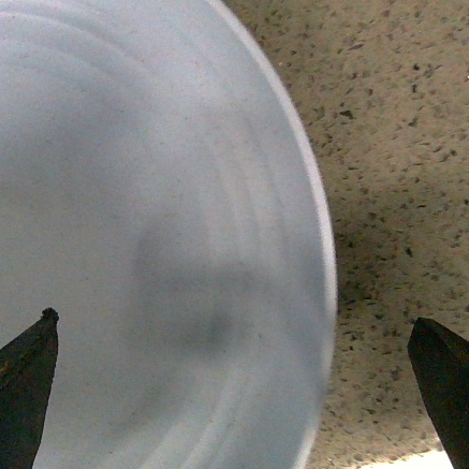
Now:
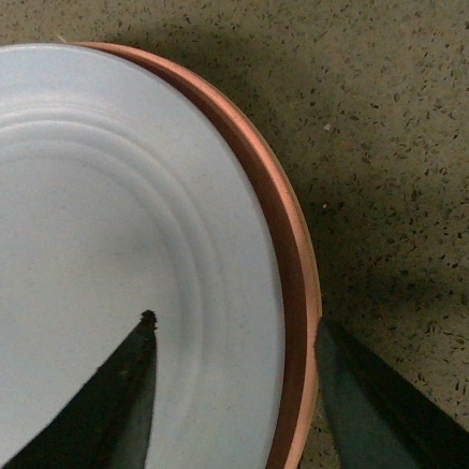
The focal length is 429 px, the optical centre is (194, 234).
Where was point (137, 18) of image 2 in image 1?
out of view
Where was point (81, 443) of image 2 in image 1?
on the gripper
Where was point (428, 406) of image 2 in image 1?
on the gripper
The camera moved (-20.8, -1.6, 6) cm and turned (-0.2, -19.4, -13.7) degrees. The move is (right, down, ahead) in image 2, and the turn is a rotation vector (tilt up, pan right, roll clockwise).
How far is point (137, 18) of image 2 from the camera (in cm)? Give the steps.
Same point in image 1: out of view, so can't triangulate
Depth by eye ≈ 20.3 cm
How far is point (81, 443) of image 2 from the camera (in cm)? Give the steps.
Same point in image 1: it moves with the camera, so can't triangulate
Depth by eye ≈ 6.2 cm
